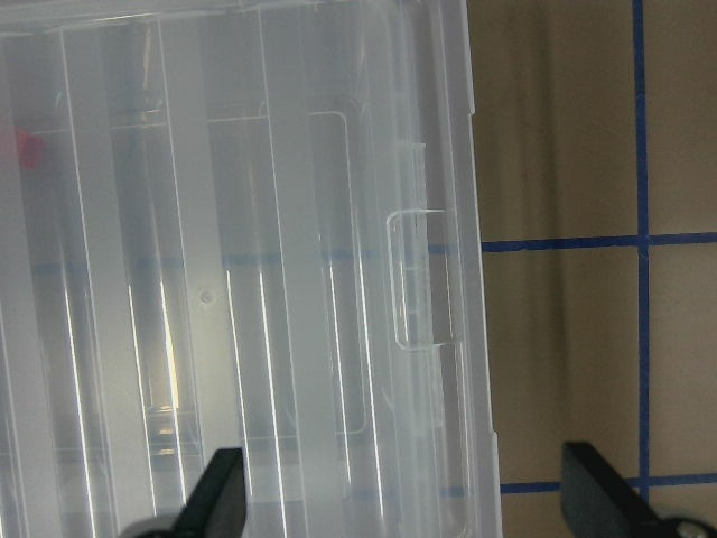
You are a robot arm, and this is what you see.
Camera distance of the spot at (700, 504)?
519 millimeters
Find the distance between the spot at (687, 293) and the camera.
499 millimeters
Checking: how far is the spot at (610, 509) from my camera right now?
116 millimeters
